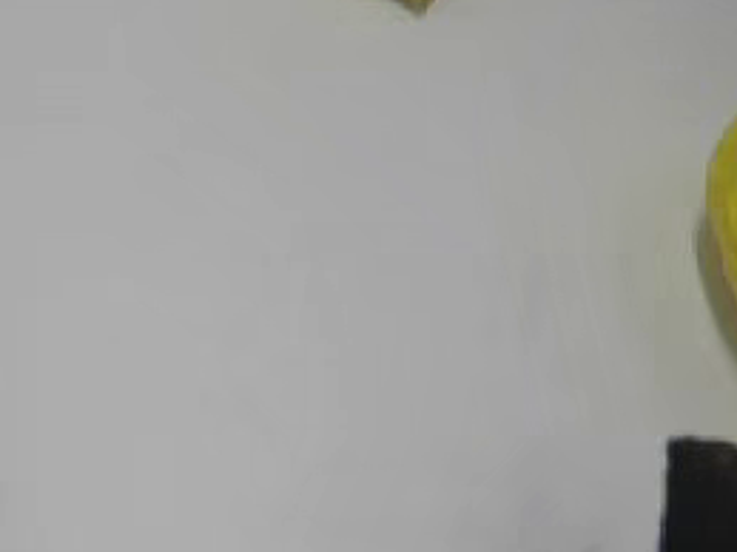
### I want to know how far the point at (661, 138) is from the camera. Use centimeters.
46 centimeters.

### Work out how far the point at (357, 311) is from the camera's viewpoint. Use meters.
That's 0.43 meters.

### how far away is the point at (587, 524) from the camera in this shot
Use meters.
I'd estimate 0.39 meters.

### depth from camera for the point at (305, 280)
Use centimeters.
I'd estimate 43 centimeters.

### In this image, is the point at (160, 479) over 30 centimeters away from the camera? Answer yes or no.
Yes.

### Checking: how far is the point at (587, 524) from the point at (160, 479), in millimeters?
Around 118 millimeters, point to point.

